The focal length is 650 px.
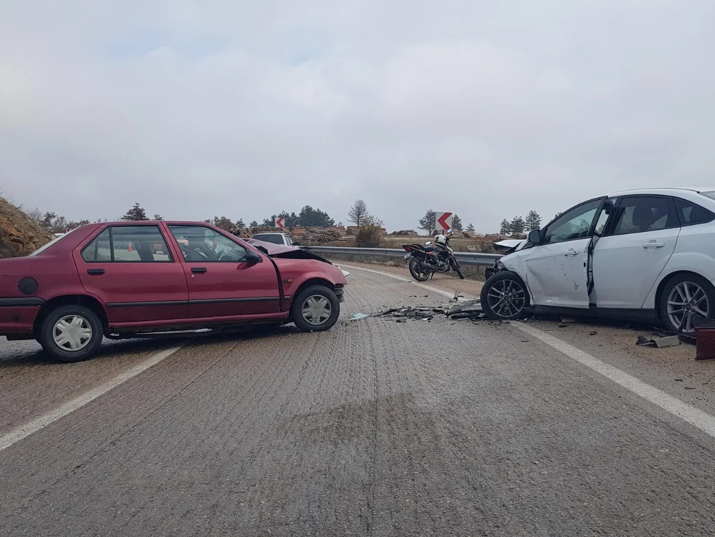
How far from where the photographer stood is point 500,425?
4.30 m

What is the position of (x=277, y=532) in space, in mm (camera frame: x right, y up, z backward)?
(-361, -1207, -3002)

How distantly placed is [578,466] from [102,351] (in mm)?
6428

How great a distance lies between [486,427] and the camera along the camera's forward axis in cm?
427

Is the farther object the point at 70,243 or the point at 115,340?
the point at 115,340

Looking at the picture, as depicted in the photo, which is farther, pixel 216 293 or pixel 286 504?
pixel 216 293

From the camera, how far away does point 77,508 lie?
3.41m

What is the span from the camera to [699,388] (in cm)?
485

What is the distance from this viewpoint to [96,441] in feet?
14.7

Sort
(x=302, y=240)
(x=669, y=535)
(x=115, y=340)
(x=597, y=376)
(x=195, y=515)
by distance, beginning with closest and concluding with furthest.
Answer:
(x=669, y=535), (x=195, y=515), (x=597, y=376), (x=115, y=340), (x=302, y=240)

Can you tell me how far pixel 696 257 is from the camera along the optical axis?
248 inches

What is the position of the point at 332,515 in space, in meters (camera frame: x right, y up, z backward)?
(-0.12, -1.18, -3.13)

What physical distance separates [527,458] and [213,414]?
8.00 feet

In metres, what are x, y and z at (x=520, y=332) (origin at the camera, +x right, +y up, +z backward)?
(2.04, -0.80, -8.01)

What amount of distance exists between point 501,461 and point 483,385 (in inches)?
69.3

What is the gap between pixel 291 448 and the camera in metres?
4.11

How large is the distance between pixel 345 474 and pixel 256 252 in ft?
17.2

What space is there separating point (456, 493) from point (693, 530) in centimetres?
110

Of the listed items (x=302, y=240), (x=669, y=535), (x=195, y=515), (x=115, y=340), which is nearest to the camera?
(x=669, y=535)

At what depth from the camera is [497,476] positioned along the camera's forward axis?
3453mm

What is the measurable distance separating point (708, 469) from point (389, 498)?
5.64 feet

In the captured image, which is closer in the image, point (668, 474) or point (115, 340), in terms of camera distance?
point (668, 474)

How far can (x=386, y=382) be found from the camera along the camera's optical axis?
18.7ft
